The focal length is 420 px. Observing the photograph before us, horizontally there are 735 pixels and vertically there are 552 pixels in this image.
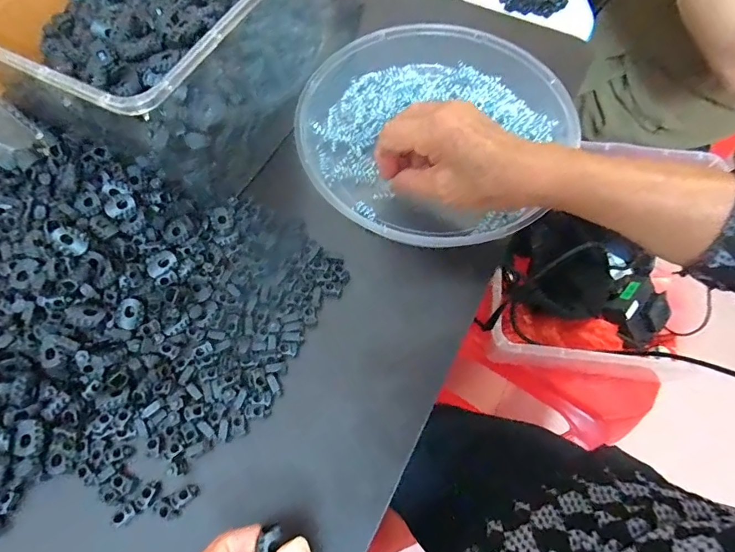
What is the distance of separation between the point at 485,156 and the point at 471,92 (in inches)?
6.57

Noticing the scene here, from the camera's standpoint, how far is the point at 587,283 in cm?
51.0

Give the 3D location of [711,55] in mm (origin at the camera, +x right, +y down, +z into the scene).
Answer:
(423, -271, 512)

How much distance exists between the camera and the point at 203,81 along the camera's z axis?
29.2 cm

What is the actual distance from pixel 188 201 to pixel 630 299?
525mm

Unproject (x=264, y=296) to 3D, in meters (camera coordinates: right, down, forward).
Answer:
(-0.080, 0.016, 0.321)

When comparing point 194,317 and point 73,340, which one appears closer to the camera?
point 73,340

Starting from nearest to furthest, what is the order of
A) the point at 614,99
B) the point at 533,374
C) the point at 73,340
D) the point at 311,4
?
the point at 73,340 → the point at 311,4 → the point at 533,374 → the point at 614,99

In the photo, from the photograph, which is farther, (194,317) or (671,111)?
(671,111)

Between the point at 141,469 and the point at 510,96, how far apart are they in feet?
1.42

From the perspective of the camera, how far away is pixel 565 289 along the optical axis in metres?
0.49

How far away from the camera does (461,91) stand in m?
0.40

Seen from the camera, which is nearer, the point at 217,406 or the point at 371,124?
the point at 217,406

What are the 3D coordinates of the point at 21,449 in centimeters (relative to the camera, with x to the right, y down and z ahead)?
(-21.8, 10.9, 26.3)

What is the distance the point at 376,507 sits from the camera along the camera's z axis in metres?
0.26

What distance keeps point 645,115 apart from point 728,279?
1.635ft

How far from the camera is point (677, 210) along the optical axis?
0.27 m

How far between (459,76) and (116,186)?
0.33 metres

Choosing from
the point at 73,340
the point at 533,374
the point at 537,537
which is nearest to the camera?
the point at 73,340

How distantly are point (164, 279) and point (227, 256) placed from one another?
0.167ft

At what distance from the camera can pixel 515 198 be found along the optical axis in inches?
11.02

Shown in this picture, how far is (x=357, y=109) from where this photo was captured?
1.292 ft

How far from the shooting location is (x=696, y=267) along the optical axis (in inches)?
11.33
